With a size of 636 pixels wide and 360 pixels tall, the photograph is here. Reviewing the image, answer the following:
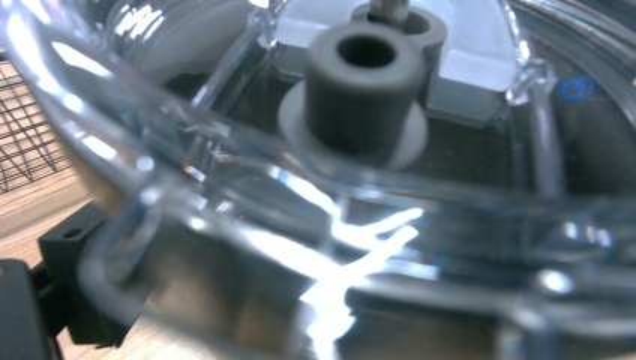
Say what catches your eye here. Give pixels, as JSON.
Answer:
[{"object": "grey knob", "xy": [365, 95]}]

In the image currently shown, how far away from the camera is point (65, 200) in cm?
19.8

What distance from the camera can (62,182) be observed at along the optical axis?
8.12 inches

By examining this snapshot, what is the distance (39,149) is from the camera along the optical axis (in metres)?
0.221

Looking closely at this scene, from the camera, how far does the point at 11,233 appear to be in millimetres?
182

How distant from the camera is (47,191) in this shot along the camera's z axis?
0.660 ft

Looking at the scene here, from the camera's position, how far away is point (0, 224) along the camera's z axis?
18.5cm

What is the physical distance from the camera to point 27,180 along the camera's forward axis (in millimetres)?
205

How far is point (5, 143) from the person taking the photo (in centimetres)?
22.2
